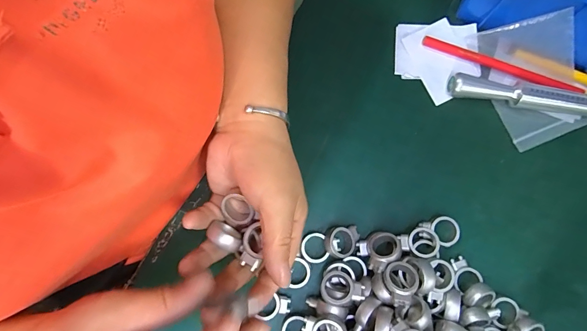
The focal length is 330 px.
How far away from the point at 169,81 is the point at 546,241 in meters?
0.340

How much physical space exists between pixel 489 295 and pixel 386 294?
0.090 m

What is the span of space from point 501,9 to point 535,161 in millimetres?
143

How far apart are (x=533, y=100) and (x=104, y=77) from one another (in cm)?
34.2

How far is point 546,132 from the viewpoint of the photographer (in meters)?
0.311

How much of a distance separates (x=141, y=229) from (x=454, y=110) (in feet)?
0.979

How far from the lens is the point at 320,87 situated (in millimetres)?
329

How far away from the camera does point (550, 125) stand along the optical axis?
0.314 m

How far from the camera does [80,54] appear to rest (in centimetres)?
13.7

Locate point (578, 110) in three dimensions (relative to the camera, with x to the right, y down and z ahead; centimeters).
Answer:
(26.3, -5.1, 30.4)

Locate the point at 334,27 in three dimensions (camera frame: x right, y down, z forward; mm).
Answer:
(42, -141, 338)

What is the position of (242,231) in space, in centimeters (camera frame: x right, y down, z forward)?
(-3.9, 4.9, 25.0)

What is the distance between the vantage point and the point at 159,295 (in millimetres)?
188

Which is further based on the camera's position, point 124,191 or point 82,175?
point 124,191

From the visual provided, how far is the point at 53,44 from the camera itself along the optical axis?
130 mm

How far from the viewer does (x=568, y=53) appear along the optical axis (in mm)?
300

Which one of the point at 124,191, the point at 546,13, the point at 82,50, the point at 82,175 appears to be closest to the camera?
the point at 82,50

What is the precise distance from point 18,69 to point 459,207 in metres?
0.318

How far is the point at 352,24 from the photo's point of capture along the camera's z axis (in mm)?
338

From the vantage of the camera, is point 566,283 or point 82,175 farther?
point 566,283

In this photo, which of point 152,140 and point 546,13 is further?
point 546,13

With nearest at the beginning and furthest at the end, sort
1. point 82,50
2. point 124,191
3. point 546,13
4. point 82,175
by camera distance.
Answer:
point 82,50 < point 82,175 < point 124,191 < point 546,13

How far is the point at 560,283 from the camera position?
29.3 centimetres
